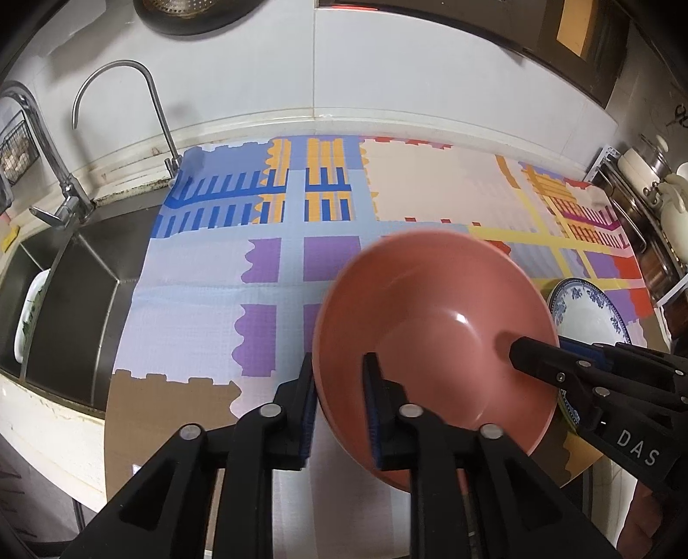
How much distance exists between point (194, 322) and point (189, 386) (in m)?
0.063

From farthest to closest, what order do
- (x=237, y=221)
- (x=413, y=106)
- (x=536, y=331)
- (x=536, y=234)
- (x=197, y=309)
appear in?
(x=413, y=106) → (x=536, y=234) → (x=237, y=221) → (x=197, y=309) → (x=536, y=331)

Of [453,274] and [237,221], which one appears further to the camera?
[237,221]

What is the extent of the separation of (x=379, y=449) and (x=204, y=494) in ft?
0.168

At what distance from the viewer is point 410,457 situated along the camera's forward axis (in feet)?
0.201

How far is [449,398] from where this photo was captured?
0.132 m

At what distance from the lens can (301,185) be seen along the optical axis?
0.342 meters

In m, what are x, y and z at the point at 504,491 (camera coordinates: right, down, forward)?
(0.038, 0.049, 0.039)

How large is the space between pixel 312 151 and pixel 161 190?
26.9 centimetres

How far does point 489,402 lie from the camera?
0.127 metres

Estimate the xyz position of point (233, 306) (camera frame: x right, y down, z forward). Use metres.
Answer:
(-0.106, 0.025, 0.239)

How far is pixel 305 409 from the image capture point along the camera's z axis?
0.078 meters

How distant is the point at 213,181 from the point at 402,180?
0.279m

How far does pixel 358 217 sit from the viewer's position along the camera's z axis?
0.312 metres

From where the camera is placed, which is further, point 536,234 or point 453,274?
point 536,234

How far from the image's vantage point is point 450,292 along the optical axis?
0.149 metres

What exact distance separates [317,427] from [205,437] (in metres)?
0.146

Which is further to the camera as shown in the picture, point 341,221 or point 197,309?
point 341,221

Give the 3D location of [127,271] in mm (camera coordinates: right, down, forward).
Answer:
(-485, -25, 453)

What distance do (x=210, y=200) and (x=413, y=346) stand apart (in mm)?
321

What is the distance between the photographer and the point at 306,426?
0.239 ft

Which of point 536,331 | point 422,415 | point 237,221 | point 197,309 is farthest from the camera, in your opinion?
point 237,221

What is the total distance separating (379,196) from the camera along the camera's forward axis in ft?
1.104
